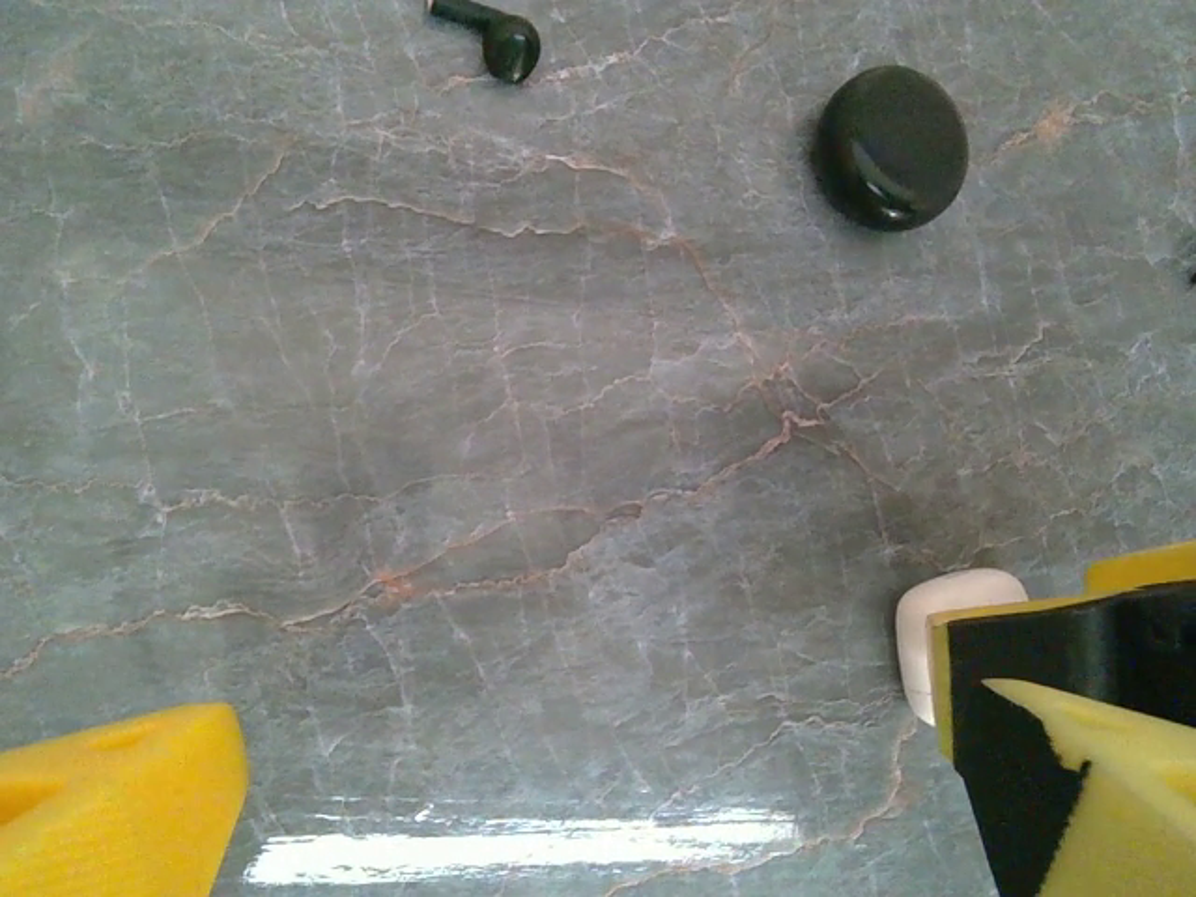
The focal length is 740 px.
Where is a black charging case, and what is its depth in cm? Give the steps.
Pixel: (892, 148)
Edges: (837, 89), (945, 208)
Size in pixels = sqrt((945 - 837)**2 + (208 - 89)**2) = 161 px
Actual size ~ 4.8 cm
Distance = focal length * actual size / size in pixels = 740 * 4.8 / 161 = 22.1 cm
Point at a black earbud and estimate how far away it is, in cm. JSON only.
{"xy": [490, 34], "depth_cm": 19.6}
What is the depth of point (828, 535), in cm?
22.5
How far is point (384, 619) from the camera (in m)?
0.187
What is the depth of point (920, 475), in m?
0.235
